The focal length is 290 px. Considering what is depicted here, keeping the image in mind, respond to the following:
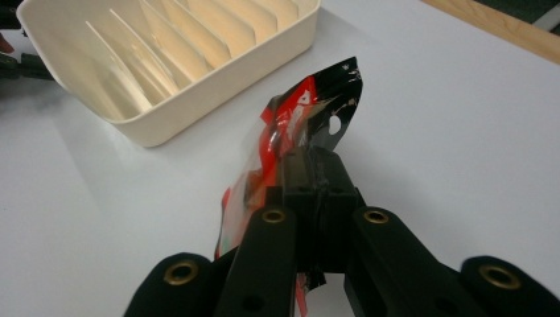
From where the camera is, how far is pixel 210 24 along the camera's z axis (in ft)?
0.982

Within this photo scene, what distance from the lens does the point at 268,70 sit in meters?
0.288

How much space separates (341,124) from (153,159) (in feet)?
0.599

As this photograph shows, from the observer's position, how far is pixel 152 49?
12.28 inches

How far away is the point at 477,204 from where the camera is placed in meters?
0.216

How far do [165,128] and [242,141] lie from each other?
0.066m

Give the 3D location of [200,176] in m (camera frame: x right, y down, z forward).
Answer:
(-0.067, 0.015, 0.244)

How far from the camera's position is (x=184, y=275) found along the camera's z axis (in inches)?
2.37

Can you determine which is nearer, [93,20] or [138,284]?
[138,284]

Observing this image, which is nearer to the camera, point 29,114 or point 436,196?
point 436,196

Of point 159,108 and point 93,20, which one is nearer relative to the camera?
point 159,108

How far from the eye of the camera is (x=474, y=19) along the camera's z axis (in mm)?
348

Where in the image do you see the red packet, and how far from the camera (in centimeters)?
(291,124), 13.2 centimeters

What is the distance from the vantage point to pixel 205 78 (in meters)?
0.231

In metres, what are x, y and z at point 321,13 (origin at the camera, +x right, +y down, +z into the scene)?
(0.051, -0.175, 0.346)

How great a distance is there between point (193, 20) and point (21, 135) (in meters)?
0.204

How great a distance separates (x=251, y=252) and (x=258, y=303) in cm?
1.2

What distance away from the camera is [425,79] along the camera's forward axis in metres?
0.282
